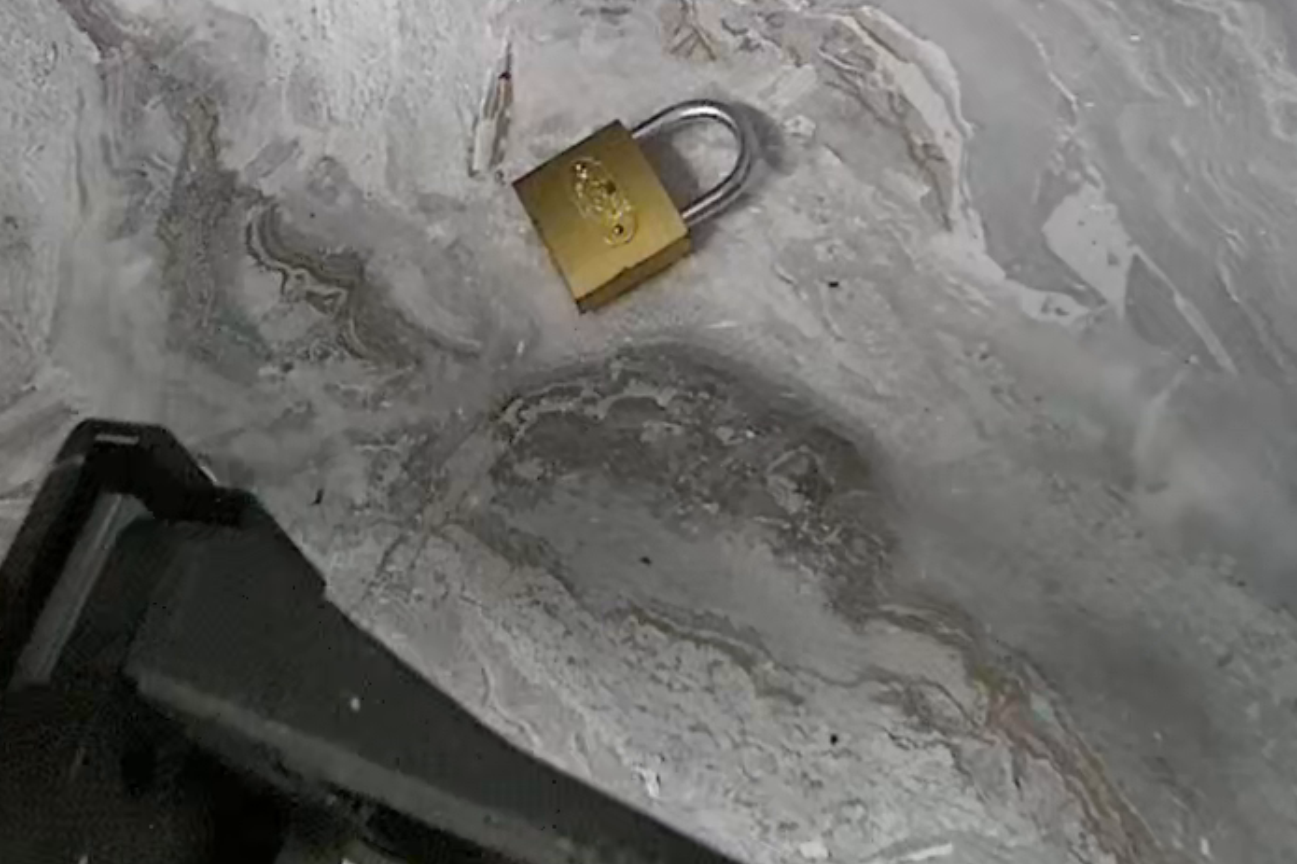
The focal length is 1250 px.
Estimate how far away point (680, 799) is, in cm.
30.7
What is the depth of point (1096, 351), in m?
0.33
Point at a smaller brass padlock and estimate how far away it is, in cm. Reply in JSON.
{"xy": [598, 198], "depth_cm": 37.9}
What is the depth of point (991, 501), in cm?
31.8
